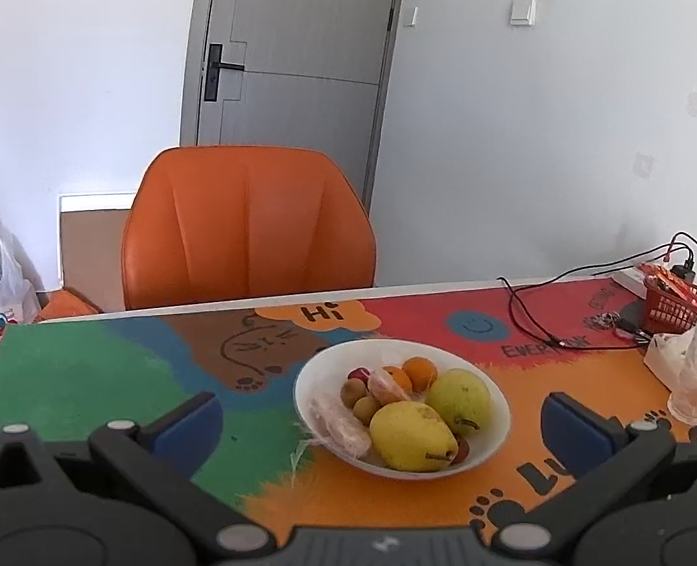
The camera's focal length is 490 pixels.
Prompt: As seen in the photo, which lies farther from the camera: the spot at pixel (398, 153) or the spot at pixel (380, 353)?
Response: The spot at pixel (398, 153)

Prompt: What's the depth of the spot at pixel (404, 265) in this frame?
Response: Approx. 1976 mm

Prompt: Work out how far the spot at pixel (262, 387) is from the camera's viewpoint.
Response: Approx. 487 mm

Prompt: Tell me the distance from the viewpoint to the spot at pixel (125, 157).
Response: Approx. 1734 mm

